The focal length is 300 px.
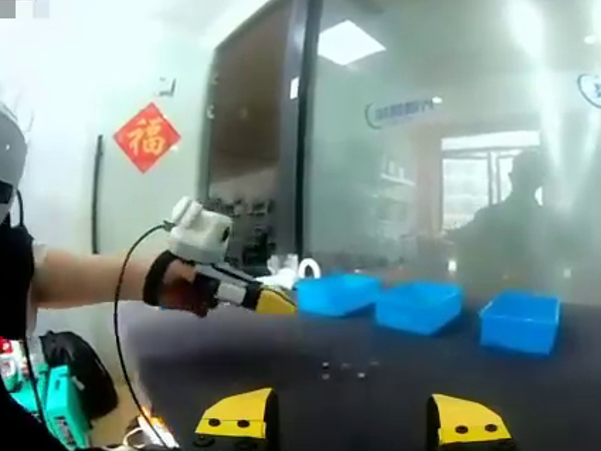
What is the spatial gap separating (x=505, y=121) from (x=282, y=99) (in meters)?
0.845

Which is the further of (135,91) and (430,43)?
(135,91)

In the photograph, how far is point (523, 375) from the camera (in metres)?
0.239

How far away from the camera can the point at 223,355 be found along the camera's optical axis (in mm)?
374

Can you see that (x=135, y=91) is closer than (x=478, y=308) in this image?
No

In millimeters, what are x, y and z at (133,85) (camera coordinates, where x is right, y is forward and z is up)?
(-1093, 1550, 888)

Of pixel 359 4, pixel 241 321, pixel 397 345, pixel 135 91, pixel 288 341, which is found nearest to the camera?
pixel 397 345

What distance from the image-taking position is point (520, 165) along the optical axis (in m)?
0.562

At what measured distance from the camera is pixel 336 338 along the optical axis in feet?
1.415

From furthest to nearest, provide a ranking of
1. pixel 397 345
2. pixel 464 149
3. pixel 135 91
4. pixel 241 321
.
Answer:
pixel 135 91 > pixel 464 149 > pixel 241 321 > pixel 397 345

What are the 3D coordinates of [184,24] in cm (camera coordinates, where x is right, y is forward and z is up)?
(-89.7, 169.0, 142.8)

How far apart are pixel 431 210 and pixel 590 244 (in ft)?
1.408

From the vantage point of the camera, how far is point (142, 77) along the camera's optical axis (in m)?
1.573

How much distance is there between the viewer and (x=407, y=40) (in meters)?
0.783

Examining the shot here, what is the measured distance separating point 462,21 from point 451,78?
0.680ft

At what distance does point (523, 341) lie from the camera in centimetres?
29.6

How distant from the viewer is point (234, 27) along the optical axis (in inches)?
65.31

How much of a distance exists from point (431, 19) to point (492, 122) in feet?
1.356

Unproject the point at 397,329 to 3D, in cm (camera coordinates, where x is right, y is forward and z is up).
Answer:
(15.5, 45.1, -17.0)

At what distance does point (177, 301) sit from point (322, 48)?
1.092m

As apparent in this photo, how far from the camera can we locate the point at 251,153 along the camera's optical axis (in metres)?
1.531

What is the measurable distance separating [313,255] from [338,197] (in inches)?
9.34

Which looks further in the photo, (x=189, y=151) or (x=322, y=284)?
(x=189, y=151)
